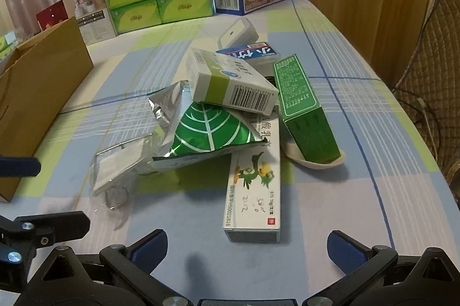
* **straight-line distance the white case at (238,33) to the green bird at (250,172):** 24.7cm
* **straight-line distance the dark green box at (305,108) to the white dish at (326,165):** 5.3cm
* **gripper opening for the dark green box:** 3.0cm
